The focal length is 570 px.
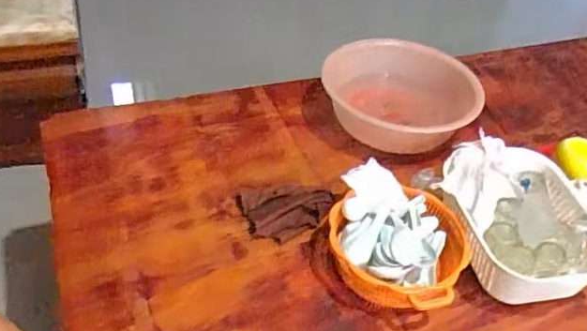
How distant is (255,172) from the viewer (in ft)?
3.568

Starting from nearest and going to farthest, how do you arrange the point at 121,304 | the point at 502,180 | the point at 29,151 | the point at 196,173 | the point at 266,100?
the point at 121,304, the point at 502,180, the point at 196,173, the point at 266,100, the point at 29,151

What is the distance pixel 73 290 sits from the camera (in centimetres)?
85.9

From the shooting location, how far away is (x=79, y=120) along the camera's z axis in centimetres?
117.0

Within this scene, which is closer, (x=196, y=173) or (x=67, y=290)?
(x=67, y=290)

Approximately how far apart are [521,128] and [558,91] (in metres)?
0.237

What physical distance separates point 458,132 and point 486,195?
24.3cm

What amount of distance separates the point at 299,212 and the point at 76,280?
0.373 metres

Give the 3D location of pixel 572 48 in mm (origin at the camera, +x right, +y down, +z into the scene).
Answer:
(734, -308, 1504)

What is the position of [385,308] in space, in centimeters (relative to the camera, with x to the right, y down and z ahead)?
(14.2, 22.1, 88.0)

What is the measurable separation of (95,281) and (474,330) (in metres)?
0.583

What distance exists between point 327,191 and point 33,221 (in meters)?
1.027

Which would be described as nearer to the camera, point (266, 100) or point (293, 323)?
point (293, 323)

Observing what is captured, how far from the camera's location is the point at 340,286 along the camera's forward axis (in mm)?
916

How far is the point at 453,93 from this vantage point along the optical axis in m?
1.257

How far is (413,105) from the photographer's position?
129.4 centimetres

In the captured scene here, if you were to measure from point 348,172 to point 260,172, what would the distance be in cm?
18.4

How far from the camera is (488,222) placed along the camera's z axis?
3.079ft

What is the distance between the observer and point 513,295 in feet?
2.900

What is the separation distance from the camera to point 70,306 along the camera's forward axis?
835mm

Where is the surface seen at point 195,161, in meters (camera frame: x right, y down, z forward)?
(-0.190, -0.007, 1.108)

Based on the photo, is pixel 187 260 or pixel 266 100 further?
pixel 266 100

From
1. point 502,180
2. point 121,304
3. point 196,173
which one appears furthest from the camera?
point 196,173
